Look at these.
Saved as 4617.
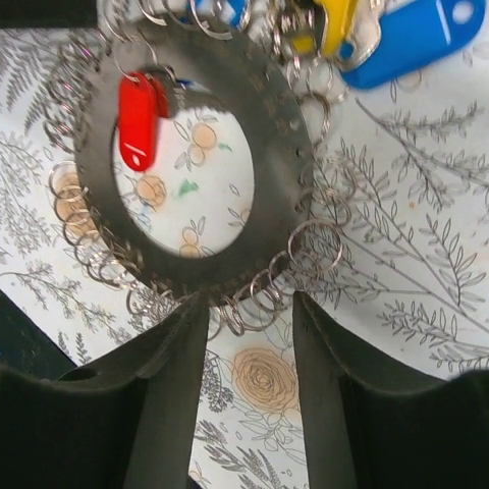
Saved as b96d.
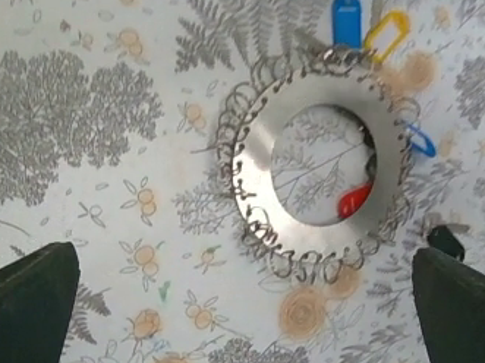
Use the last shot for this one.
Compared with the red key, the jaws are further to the left in the image.
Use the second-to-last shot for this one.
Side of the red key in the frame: left.
